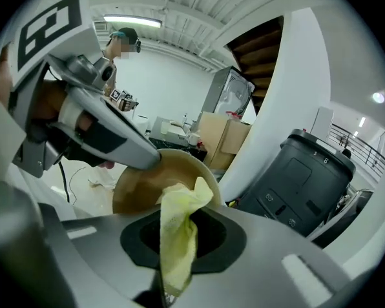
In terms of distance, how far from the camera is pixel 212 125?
88.0 cm

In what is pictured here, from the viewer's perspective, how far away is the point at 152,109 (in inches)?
109.55

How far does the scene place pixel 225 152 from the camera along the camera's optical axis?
30.28 inches

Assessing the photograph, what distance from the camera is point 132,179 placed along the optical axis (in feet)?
0.34

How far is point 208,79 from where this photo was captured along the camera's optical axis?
110.00 inches

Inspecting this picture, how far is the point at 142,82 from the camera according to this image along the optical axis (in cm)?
233.2

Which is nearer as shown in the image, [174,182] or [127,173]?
[127,173]

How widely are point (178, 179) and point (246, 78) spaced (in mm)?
1887

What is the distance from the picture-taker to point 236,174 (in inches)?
31.70

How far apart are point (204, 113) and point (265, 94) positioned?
1798 mm

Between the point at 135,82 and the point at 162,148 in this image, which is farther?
the point at 135,82

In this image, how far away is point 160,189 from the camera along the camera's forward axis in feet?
0.40

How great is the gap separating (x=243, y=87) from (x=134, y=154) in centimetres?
183.7

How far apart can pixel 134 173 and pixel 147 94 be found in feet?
10.92

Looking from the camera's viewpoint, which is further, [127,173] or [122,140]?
[127,173]

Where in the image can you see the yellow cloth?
(178, 229)

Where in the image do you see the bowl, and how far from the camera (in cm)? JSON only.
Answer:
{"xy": [139, 183], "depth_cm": 11.1}

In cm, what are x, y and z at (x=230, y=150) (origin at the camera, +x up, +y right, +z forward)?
(2.6, 31.8, 77.8)

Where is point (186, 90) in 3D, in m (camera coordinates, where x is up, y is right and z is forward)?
(2.062, -0.179, 2.793)
